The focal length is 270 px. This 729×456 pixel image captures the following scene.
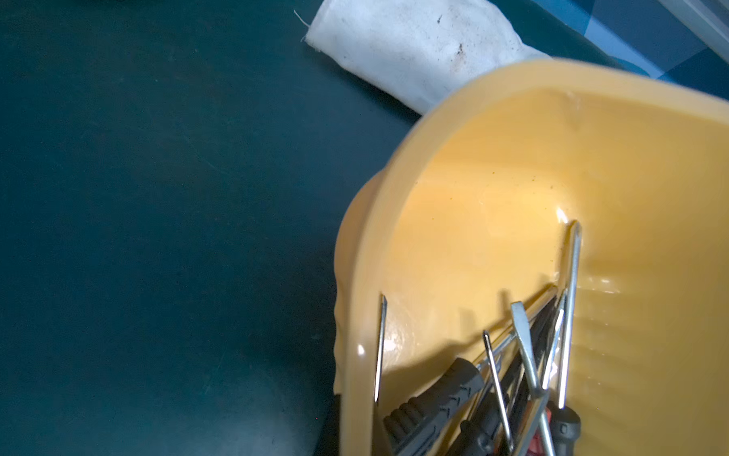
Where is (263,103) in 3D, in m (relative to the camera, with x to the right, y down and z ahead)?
(-0.060, -0.069, 0.159)

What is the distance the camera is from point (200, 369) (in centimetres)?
12.6

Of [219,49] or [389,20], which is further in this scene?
[389,20]

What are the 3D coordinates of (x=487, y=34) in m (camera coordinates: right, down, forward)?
(0.093, -0.138, 0.213)

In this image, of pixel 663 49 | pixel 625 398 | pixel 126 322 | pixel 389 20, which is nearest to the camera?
pixel 126 322

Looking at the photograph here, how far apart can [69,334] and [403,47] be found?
0.772ft

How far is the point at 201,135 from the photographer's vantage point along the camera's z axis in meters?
0.144

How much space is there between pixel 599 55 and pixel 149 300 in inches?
17.30

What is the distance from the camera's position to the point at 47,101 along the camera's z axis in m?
0.122

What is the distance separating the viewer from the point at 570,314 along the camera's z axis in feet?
0.503

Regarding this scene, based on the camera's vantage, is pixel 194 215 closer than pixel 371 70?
Yes

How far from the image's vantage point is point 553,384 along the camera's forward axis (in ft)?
0.497

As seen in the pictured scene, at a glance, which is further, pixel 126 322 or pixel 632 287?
pixel 632 287

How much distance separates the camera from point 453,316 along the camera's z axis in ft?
0.462

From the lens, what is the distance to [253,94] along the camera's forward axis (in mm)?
158

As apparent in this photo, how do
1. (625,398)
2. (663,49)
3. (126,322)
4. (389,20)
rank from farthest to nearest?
(663,49), (389,20), (625,398), (126,322)

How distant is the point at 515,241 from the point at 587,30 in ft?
0.935

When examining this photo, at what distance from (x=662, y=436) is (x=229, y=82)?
0.907 ft

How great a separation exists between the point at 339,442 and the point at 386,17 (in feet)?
0.726

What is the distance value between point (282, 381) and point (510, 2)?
346 mm

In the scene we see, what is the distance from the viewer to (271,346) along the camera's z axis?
0.454 feet

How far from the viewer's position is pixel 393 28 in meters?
0.189

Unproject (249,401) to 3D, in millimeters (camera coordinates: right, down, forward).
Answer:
(-57, 81, 131)
